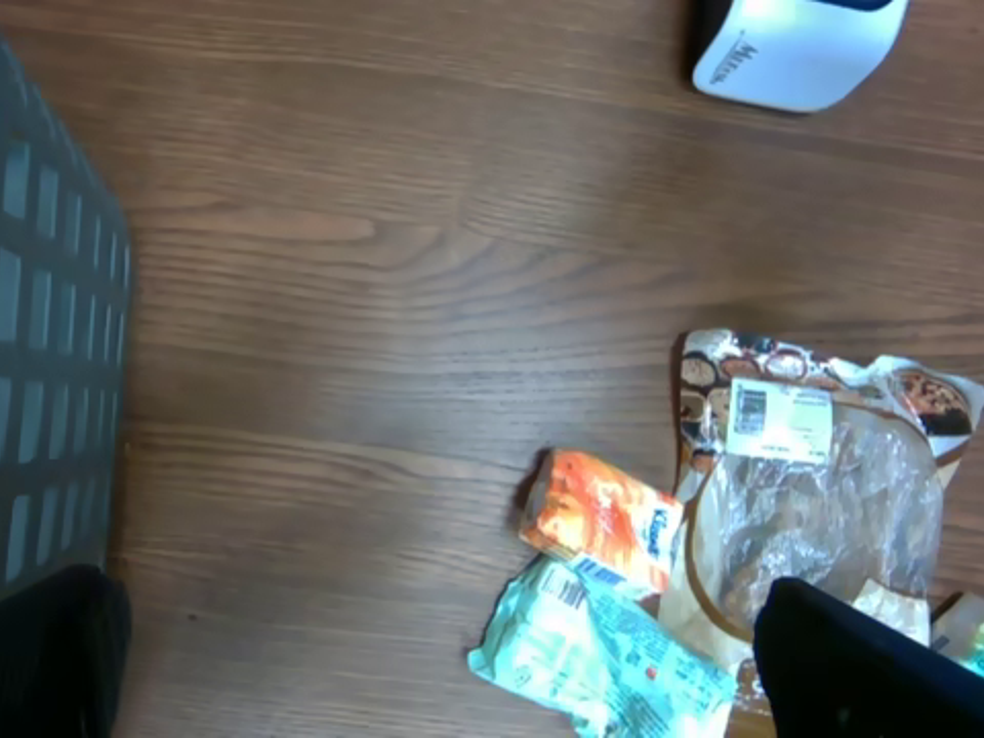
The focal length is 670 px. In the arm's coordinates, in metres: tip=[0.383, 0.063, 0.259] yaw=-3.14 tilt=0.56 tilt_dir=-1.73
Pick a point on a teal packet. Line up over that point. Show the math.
Teal packet: at (579, 652)
Going straight down, the gripper lands at: (386, 480)
Error right in the image ≈ 0.098 m
Error up in the image ≈ -0.084 m
Image right, in the arm's axes = (cos(yaw), sin(yaw)) = (cos(-3.14), sin(-3.14)) = (-1.000, -0.002)
Image up, in the arm's axes = (-sin(yaw), cos(yaw)) = (0.002, -1.000)
Move = error right × image right + error up × image up = 0.098 × (-1.000, -0.002) + (-0.084) × (0.002, -1.000) = (-0.098, 0.084) m
Target = tip + move = (0.383, 0.063) + (-0.098, 0.084) = (0.285, 0.147) m
Length of the move = √((-0.098)² + 0.084²) = 0.129 m
Lined up already (within 0.02 m)? 0.129 ≥ 0.02, so no
